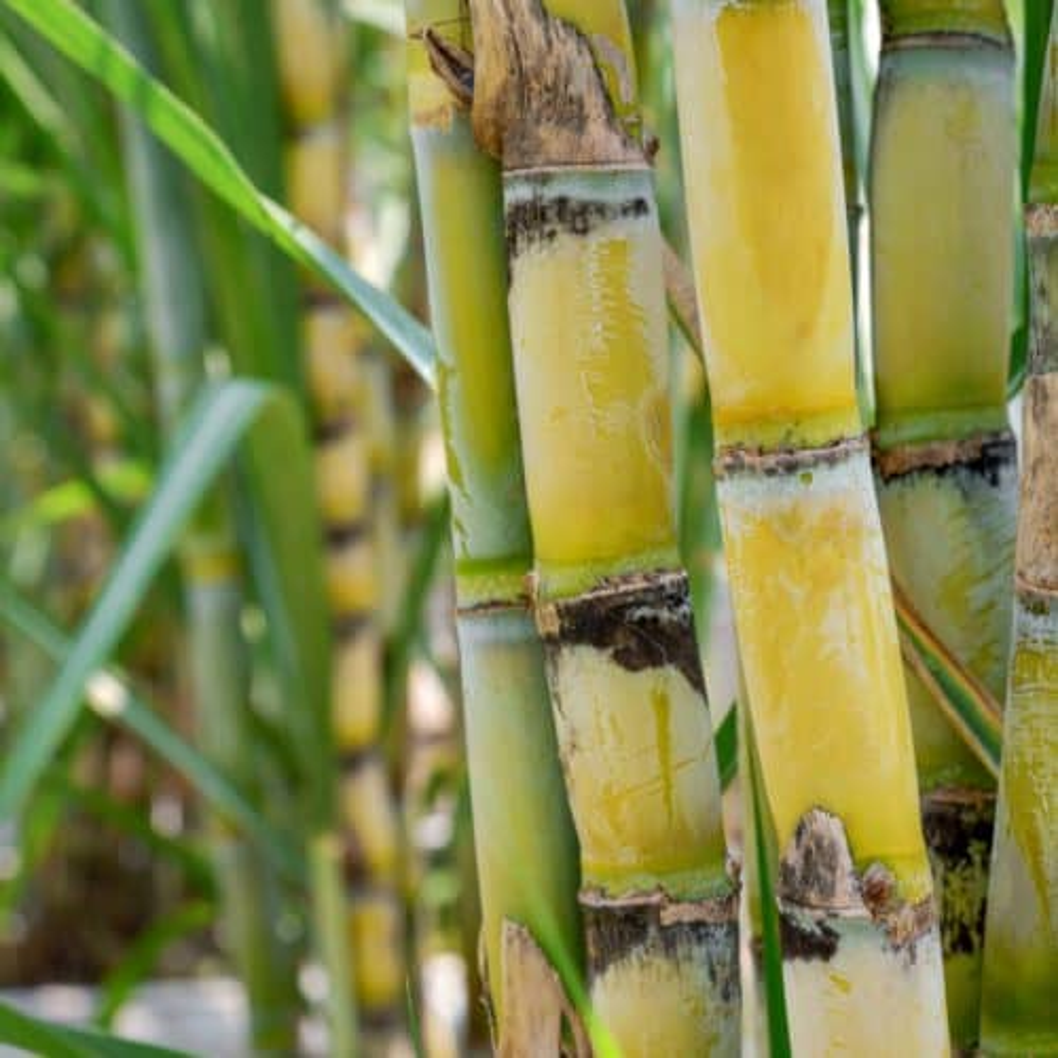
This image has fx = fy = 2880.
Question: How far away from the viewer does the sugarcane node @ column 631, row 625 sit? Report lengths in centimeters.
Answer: 67.2 centimeters

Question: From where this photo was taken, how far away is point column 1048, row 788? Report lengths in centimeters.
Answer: 67.7 centimeters

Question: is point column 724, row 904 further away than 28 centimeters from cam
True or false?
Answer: true

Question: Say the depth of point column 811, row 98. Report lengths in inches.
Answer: 24.7 inches

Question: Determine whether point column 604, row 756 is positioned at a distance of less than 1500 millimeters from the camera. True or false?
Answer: true

